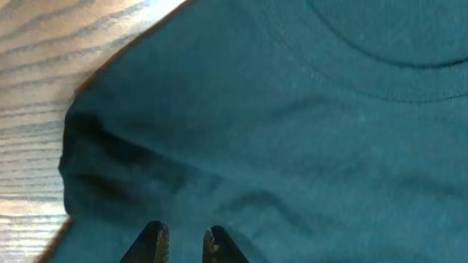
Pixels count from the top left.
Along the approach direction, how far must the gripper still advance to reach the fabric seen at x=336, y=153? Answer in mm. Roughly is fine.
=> 113 mm
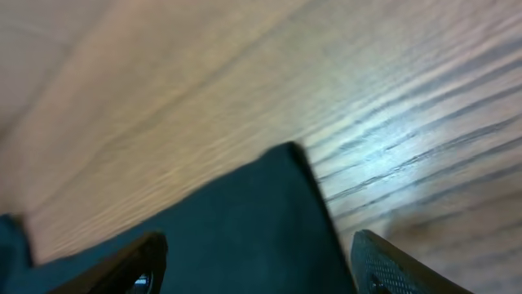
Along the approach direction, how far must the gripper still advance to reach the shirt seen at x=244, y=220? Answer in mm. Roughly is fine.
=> 72 mm
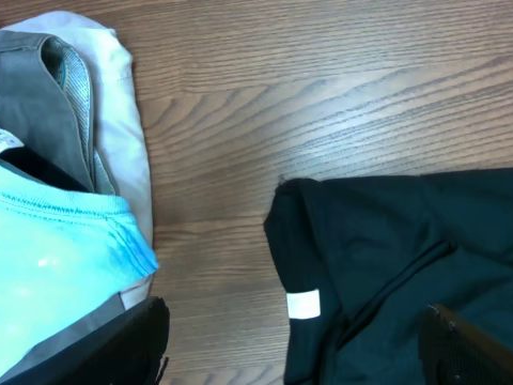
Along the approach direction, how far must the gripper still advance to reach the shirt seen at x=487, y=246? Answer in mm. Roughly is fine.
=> 224 mm
